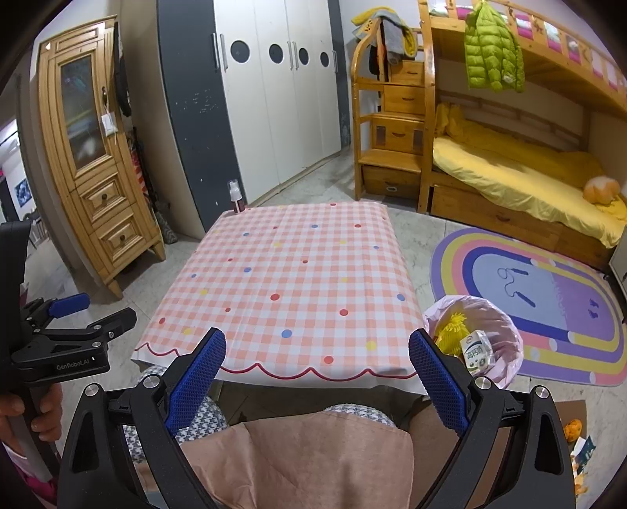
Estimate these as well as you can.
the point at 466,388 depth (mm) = 62
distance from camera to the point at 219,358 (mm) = 102
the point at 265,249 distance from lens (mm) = 495
